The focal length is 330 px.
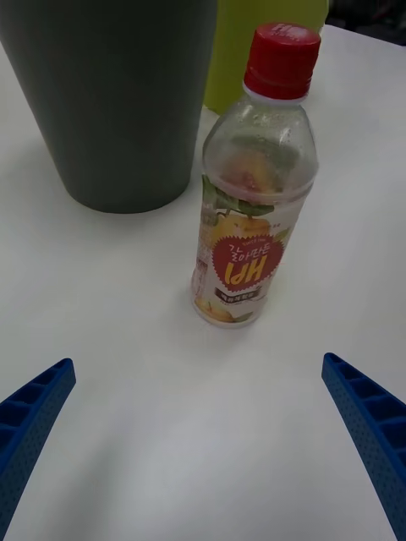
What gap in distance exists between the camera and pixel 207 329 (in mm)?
285

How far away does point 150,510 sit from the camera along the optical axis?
0.206m

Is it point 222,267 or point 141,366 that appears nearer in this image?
point 222,267

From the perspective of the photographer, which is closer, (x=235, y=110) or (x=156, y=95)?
(x=235, y=110)

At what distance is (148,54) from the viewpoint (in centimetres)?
23.5

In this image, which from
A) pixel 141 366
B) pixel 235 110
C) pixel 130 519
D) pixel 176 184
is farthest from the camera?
pixel 176 184

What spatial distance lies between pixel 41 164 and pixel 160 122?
0.201m

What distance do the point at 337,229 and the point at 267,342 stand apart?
17.1 centimetres

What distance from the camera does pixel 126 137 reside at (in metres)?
0.284

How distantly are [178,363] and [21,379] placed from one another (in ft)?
0.388

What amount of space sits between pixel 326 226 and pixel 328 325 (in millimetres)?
131

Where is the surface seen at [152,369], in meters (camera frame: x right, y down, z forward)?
(-0.039, 0.077, 0.261)

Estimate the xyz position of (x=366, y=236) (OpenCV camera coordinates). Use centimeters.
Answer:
(18.4, -4.0, 37.0)

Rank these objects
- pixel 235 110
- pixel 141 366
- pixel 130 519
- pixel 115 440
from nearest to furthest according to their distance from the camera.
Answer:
1. pixel 235 110
2. pixel 130 519
3. pixel 115 440
4. pixel 141 366

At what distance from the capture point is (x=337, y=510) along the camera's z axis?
213 mm

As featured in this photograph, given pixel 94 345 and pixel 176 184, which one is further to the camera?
pixel 176 184

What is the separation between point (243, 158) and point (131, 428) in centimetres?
19.4

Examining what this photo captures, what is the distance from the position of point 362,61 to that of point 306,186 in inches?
27.84

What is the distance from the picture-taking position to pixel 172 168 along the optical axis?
0.341m

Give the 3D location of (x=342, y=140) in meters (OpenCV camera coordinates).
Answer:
(0.209, -0.196, 0.492)

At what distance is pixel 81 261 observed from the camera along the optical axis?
0.320m

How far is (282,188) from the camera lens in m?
0.175

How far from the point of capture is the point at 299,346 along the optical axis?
0.926 ft
